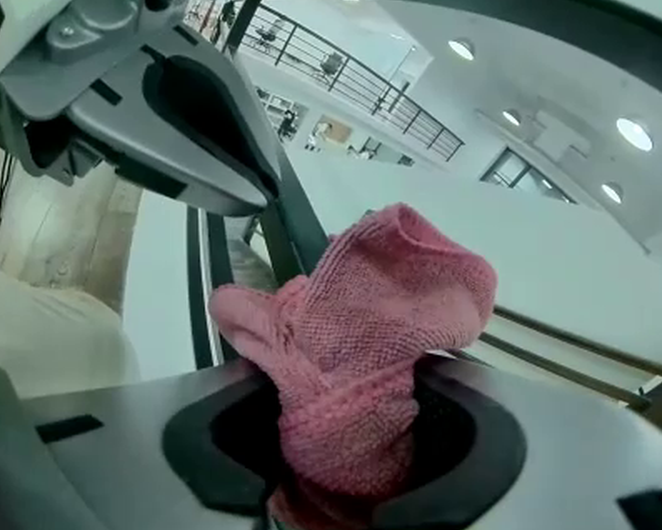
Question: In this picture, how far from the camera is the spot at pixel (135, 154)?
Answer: The range from the camera to the spot at pixel (135, 154) is 8.3 centimetres.

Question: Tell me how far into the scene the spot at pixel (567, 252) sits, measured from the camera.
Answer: The spot at pixel (567, 252) appears at a camera distance of 107.9 centimetres.

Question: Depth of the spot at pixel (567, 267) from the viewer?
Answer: The spot at pixel (567, 267) lies at roughly 107.9 centimetres from the camera.

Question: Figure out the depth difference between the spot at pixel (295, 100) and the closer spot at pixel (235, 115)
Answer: The extra depth of the spot at pixel (295, 100) over the spot at pixel (235, 115) is 452.9 centimetres.

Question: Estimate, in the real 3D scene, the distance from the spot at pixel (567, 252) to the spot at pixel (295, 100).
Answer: The straight-line distance between the spot at pixel (567, 252) and the spot at pixel (295, 100) is 535.2 centimetres.

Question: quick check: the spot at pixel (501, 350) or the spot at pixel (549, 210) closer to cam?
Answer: In the comparison between the spot at pixel (501, 350) and the spot at pixel (549, 210), the closer to the camera is the spot at pixel (549, 210).

